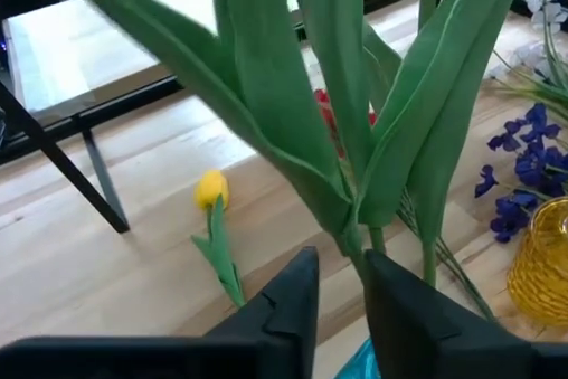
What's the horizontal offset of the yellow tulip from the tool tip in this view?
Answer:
Estimate: 10.9 cm left.
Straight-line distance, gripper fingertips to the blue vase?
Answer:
The gap is 8.8 cm.
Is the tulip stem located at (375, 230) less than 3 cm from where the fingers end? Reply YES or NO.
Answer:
YES.
